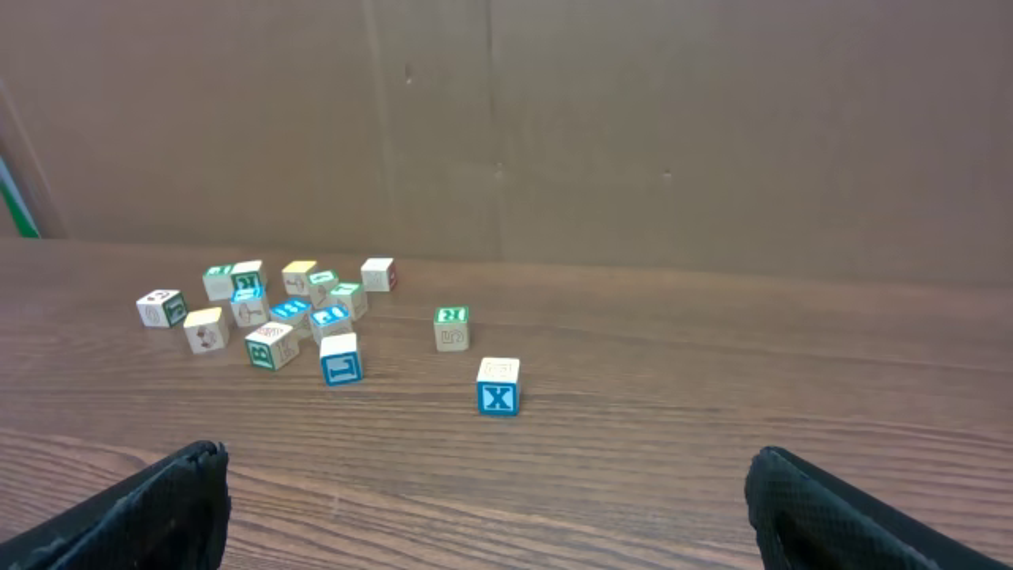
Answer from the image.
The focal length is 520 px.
Tapping the pale patterned cube at (206,326) on its right side as the camera sees it: will that move the pale patterned cube at (206,326) away from the soccer-ball block at (497,382)? Answer: yes
In 'from the camera, the soccer-ball block at (497,382) is on the ___ of the plain pale cube at (160,306)', which option is incorrect, right or left? Answer: left
Which way, left or right, should you tell someone standing in front of the camera and facing it to turn so the plain pale cube at (160,306) is straight ahead? Answer: right
